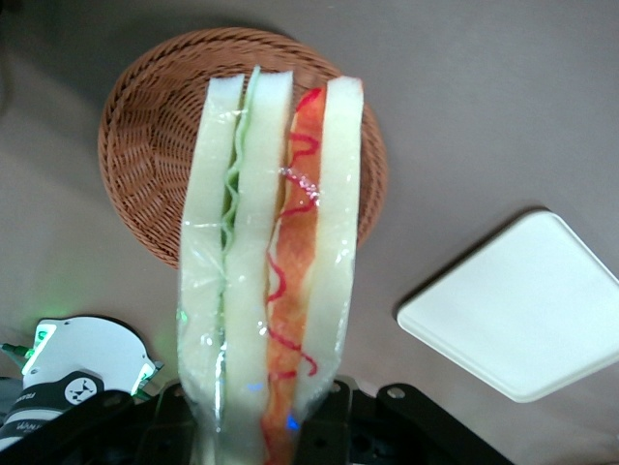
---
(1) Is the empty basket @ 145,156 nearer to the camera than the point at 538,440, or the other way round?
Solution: the empty basket @ 145,156
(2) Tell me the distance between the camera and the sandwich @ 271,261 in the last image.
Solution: 0.096 metres
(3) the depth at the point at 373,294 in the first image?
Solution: 0.554 metres
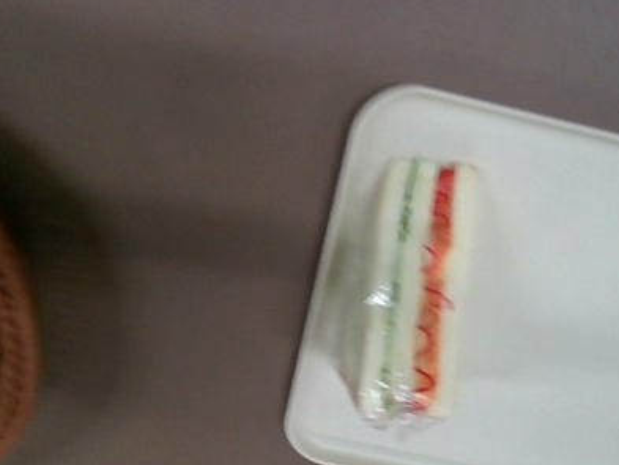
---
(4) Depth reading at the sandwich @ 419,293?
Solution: 0.331 metres
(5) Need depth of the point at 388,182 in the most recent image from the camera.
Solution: 0.355 metres
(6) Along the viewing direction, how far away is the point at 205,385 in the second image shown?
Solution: 0.424 metres
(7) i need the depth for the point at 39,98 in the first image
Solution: 0.387 metres
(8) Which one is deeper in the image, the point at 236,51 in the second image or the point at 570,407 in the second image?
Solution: the point at 570,407 in the second image
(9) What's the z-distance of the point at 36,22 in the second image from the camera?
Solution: 0.350 metres
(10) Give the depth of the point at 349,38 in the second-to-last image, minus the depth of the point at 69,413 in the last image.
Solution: -0.083 metres
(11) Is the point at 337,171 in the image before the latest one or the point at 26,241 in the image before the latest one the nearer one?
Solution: the point at 337,171 in the image before the latest one
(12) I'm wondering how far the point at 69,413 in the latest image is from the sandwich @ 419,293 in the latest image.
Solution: 0.278 metres
